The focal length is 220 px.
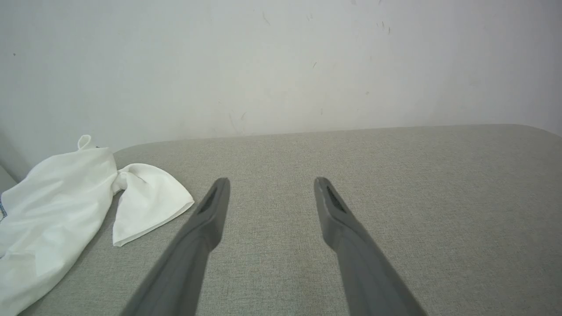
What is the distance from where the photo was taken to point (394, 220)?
0.812 ft

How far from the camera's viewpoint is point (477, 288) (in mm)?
189

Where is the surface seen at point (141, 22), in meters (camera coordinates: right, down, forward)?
(-0.308, -0.289, 0.465)

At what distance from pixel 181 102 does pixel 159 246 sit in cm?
43.5

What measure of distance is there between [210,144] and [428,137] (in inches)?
16.26

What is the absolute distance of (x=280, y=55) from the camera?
533mm

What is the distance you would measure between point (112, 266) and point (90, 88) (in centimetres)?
52.1

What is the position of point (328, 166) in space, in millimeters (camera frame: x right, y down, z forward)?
(75, 23, 334)

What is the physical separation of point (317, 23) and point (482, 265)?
0.519m

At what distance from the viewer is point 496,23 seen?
0.519m

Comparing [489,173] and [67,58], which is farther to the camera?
[67,58]

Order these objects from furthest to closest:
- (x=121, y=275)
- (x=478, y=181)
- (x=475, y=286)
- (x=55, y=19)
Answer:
(x=55, y=19) > (x=478, y=181) > (x=121, y=275) > (x=475, y=286)

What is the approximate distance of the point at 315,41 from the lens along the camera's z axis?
520mm

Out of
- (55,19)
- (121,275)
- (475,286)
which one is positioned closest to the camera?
(475,286)

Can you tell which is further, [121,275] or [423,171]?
[423,171]

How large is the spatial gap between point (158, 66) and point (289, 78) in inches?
12.85

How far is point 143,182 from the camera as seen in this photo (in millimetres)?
318

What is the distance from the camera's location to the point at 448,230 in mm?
232

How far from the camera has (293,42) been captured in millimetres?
516

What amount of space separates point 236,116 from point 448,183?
509mm

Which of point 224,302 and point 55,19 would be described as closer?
point 224,302

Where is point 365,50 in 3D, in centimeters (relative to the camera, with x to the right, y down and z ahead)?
(22.0, -25.7, 54.1)

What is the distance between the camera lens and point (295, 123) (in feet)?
2.126
